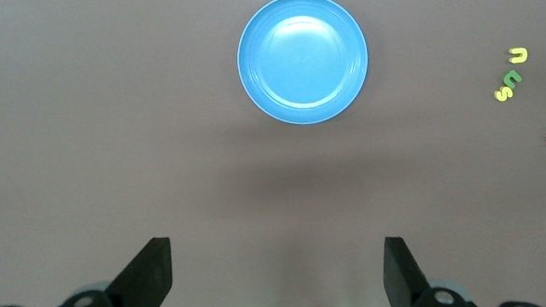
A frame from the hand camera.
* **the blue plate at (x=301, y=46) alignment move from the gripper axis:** Right 1.0 cm, then up 12.4 cm.
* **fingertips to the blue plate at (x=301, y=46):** 43.0 cm.
